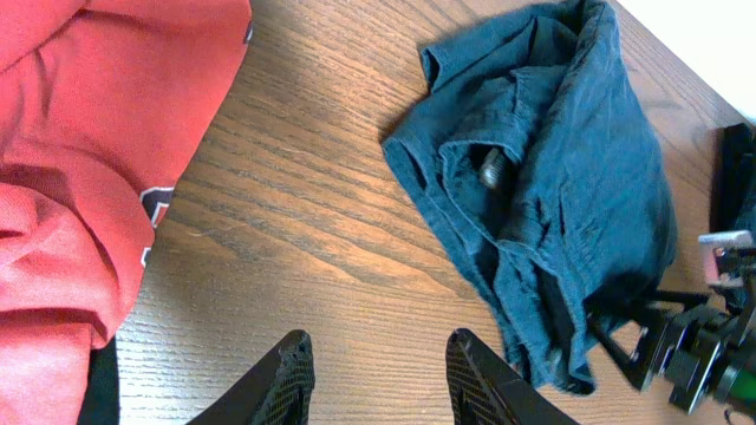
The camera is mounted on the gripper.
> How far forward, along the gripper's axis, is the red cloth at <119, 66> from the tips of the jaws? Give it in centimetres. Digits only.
10.9
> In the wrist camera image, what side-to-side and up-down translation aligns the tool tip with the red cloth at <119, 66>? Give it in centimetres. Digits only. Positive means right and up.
(-11.5, 5.6)
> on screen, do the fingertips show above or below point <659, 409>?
above
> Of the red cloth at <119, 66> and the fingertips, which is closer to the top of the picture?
the red cloth at <119, 66>
